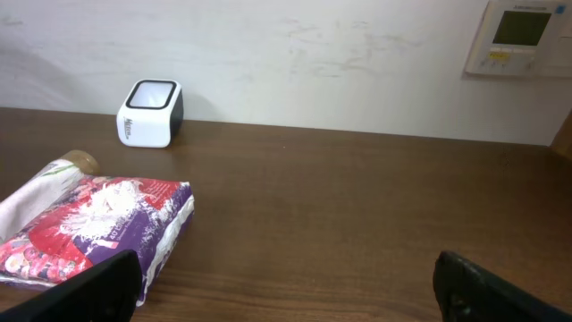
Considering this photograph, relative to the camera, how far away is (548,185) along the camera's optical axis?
1.586 feet

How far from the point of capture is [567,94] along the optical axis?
1.875ft

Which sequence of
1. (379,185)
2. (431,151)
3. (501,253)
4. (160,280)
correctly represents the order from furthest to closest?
(431,151) > (379,185) > (501,253) > (160,280)

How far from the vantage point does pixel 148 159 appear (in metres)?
0.476

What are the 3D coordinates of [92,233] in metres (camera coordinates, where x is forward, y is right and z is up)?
(0.246, -0.164, -0.063)

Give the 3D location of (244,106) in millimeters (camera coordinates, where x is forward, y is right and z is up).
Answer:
(614, -82, 112)

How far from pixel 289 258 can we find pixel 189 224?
0.417ft

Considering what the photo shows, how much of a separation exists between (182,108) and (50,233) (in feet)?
1.242

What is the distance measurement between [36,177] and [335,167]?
40.6 centimetres

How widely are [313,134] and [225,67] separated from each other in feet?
0.727

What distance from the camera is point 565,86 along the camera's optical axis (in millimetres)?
564

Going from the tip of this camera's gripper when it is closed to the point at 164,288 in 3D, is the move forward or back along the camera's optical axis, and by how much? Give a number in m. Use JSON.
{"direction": "forward", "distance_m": 0.177}

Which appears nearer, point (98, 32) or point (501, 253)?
point (501, 253)

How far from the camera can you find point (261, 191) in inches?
16.39

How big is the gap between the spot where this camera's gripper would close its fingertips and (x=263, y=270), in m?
0.218

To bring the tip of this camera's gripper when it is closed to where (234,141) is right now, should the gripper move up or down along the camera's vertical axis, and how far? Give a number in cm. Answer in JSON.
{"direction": "up", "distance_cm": 6.9}

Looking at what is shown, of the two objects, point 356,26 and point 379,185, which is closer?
point 379,185

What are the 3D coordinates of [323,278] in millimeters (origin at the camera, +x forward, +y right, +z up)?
(292, 41, -120)

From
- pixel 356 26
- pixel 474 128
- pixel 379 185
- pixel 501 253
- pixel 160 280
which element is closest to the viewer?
pixel 160 280

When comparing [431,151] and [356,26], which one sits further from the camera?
[431,151]

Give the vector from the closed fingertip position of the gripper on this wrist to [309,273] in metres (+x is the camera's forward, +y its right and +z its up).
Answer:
(0.202, 0.027, -0.081)

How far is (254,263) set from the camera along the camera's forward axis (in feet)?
0.998

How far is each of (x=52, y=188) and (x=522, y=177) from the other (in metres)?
0.704

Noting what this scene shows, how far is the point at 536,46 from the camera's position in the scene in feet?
1.719

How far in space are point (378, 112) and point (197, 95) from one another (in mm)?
382

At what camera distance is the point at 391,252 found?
0.329 metres

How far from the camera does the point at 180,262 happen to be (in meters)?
0.299
